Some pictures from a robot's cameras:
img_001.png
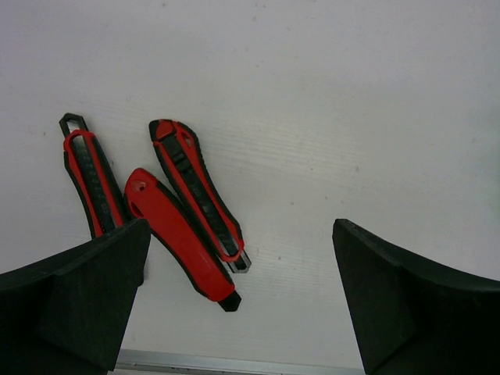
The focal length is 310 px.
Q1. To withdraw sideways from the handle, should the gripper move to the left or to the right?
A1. Right

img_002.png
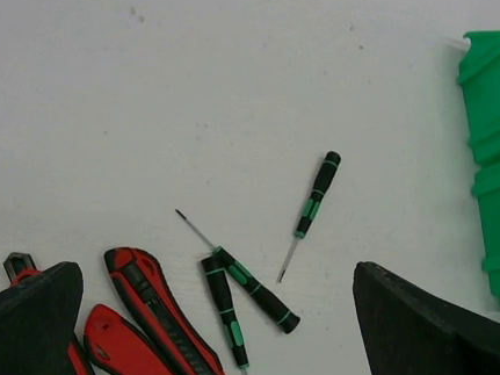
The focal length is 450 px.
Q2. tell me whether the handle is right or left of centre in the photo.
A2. Right

